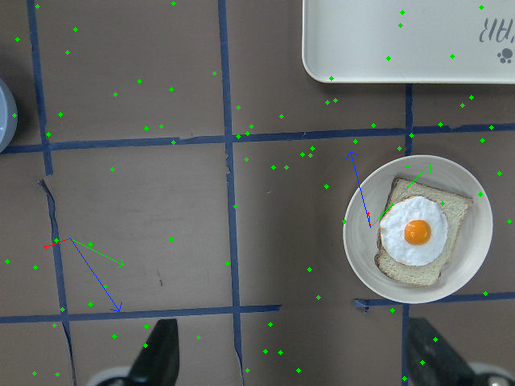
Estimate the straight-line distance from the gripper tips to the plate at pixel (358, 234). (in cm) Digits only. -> 36.7
